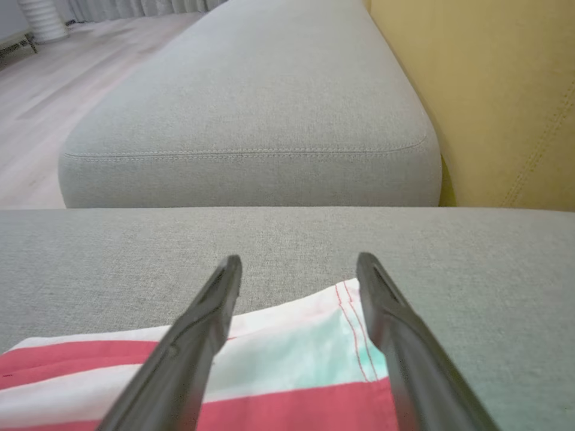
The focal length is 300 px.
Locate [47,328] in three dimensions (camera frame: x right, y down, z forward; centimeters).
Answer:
(-13.9, 6.6, 16.6)

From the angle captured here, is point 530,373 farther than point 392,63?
No

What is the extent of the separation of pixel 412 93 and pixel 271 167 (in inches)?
10.46

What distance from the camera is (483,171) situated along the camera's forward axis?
0.364 m

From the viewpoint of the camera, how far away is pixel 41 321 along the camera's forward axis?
170 mm

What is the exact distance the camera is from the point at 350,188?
0.387m

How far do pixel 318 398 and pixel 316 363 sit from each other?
17 millimetres

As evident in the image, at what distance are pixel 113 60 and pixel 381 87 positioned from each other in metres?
2.078

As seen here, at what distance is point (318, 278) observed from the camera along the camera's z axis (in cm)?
18.5

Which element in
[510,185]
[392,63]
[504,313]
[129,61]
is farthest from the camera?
[129,61]

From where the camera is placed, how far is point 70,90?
158.1 cm

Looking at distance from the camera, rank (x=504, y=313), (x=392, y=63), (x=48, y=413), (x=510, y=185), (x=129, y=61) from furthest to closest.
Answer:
1. (x=129, y=61)
2. (x=392, y=63)
3. (x=510, y=185)
4. (x=504, y=313)
5. (x=48, y=413)

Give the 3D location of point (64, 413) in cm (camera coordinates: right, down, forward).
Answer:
(-10.1, 8.9, 12.5)

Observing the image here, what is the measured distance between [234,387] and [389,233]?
14.8 cm

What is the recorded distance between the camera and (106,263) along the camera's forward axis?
0.205 metres

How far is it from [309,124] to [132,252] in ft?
0.895

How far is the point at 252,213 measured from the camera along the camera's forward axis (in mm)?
248

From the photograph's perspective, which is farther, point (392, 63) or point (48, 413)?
point (392, 63)

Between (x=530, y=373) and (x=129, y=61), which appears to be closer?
(x=530, y=373)

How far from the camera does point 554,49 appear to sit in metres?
0.261

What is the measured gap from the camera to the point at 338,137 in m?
0.385

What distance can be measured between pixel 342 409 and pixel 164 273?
0.135 m

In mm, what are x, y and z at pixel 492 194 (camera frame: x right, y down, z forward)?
(251, -26, 355)
